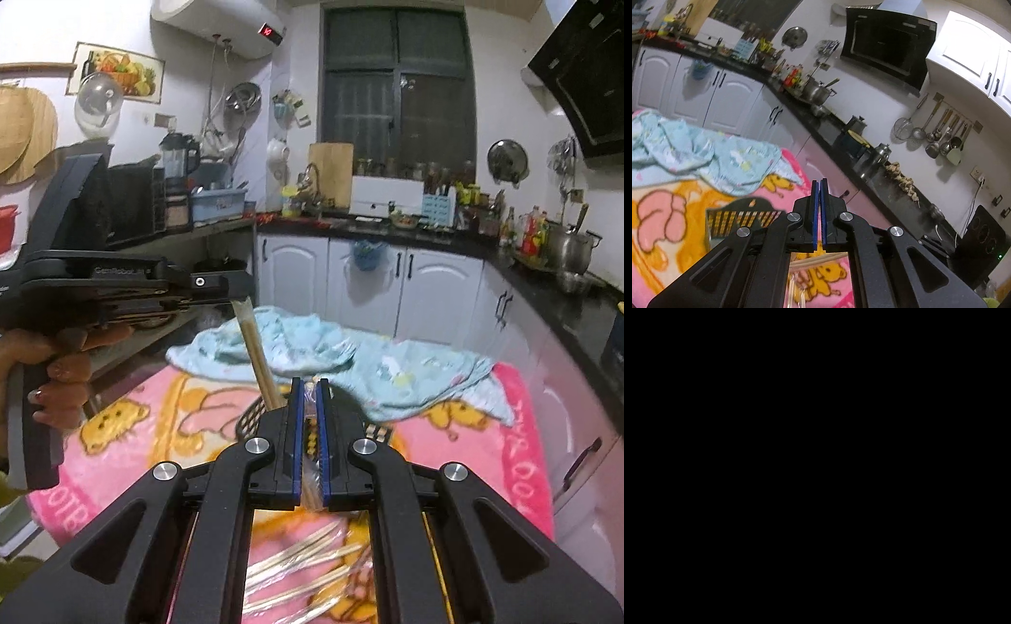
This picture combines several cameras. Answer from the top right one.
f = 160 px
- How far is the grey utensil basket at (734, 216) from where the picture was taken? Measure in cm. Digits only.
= 24.9
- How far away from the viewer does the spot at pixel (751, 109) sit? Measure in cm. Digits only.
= 134.8
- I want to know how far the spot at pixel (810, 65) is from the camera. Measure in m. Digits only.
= 1.737
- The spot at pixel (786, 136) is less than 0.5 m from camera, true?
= No
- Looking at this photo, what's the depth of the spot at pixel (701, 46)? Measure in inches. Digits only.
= 35.6
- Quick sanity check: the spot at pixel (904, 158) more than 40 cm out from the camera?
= Yes
